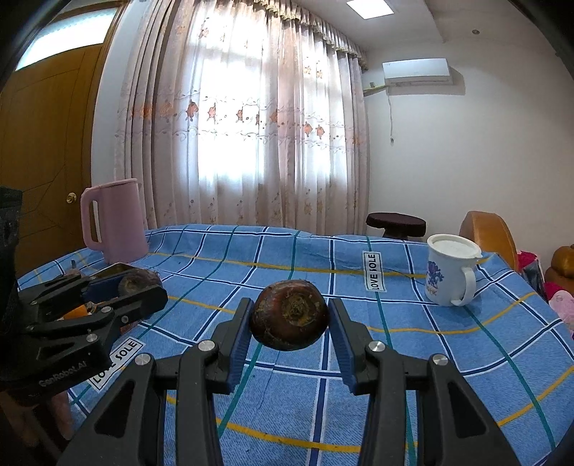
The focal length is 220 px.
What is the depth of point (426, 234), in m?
2.089
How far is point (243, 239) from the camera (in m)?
0.491
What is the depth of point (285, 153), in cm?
150.5
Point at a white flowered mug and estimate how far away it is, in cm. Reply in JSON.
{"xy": [453, 256], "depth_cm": 25.7}
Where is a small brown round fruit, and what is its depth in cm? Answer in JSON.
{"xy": [290, 314], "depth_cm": 10.5}
